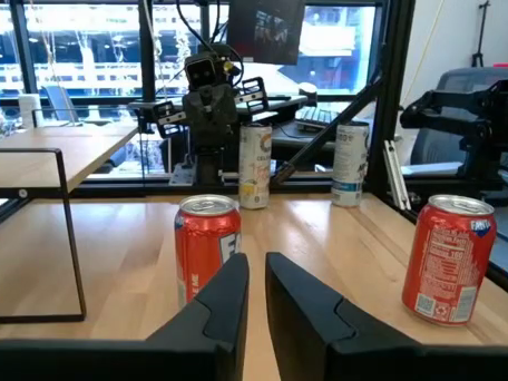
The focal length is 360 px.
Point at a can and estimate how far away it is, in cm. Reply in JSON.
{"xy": [456, 230], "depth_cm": 32.4}
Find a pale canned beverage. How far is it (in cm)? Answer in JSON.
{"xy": [255, 134], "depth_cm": 62.4}
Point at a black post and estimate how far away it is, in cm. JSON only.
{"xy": [20, 21], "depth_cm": 298.6}
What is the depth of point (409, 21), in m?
0.643
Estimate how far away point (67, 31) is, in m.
3.064
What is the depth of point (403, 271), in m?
0.463
